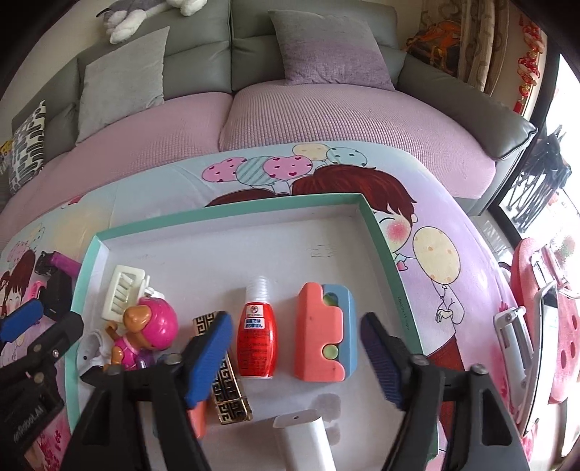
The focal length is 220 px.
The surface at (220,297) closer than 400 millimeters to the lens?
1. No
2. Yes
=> 2
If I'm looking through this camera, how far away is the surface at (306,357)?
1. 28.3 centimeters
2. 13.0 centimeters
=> 2
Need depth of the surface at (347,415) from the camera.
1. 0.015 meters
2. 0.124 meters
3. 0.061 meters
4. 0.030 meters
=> 2
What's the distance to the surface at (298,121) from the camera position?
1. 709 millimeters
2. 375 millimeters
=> 2
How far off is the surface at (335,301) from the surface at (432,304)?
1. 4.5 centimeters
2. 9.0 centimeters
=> 2
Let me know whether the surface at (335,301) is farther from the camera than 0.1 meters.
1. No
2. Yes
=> 2
